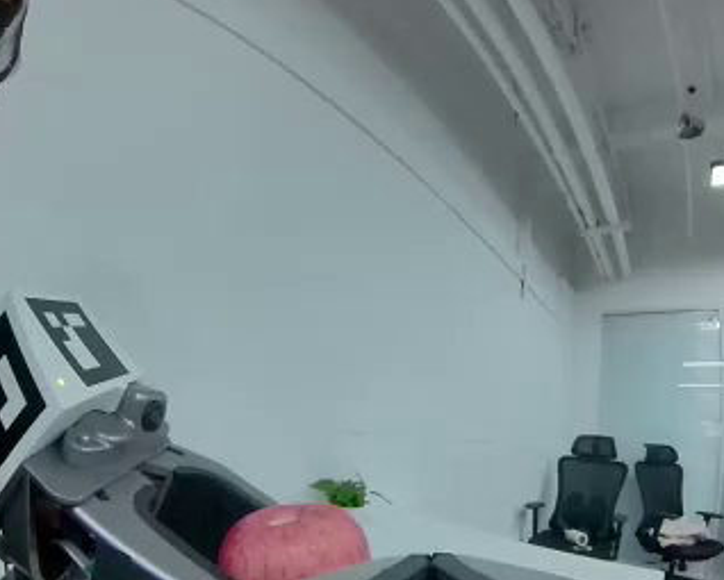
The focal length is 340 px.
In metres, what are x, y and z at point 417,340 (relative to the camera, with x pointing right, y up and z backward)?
(0.220, -0.197, -1.363)

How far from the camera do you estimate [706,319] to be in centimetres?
204.6

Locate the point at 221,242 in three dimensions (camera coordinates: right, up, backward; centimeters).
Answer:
(-36.6, 13.2, -93.2)

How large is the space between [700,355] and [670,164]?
170.5cm

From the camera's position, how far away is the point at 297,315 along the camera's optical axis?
1.04m

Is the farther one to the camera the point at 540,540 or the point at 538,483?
the point at 538,483

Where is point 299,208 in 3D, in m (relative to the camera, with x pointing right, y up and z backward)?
(-0.193, 0.252, -1.108)

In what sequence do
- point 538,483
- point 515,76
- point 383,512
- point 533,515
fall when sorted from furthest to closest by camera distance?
point 538,483, point 533,515, point 515,76, point 383,512

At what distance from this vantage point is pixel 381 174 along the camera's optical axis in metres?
1.38

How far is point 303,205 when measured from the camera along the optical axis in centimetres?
112.2

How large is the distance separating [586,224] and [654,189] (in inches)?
51.02

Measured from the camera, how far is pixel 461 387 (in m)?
1.50

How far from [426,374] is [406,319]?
24.6 centimetres

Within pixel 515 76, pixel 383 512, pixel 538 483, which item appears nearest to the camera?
pixel 383 512

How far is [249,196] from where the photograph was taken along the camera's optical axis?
1004mm

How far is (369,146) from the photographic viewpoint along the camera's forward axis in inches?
53.50

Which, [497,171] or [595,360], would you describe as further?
[595,360]

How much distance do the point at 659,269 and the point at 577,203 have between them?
53.82 inches

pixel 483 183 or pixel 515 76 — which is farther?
pixel 483 183

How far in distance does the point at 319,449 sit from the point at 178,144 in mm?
925

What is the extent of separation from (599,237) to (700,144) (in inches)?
44.62

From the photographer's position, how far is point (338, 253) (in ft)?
3.87

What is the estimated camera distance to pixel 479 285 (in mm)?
1738
